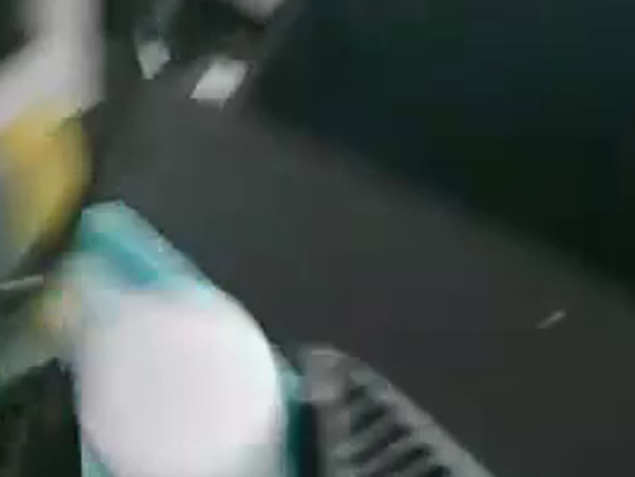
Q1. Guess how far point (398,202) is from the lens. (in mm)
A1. 562

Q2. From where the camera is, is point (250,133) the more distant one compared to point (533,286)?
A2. Yes.

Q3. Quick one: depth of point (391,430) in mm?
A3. 111

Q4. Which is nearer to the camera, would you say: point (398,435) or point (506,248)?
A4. point (398,435)

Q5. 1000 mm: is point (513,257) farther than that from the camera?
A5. No.

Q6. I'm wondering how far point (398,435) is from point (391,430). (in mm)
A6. 1

